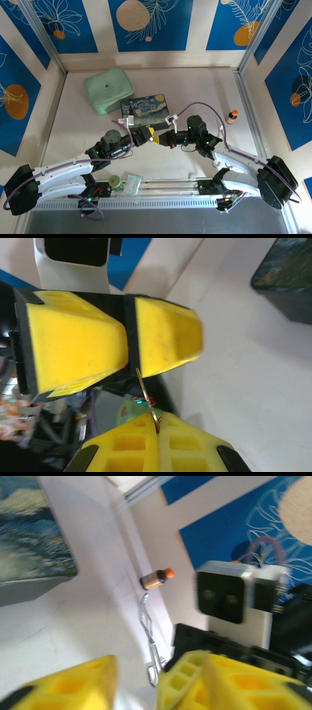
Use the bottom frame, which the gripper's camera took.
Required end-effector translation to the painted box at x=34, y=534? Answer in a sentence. The three-part move needed to put the fingertips on the painted box at x=34, y=534 is 13.5 centimetres left, 4.0 centimetres up and 14.2 centimetres forward.
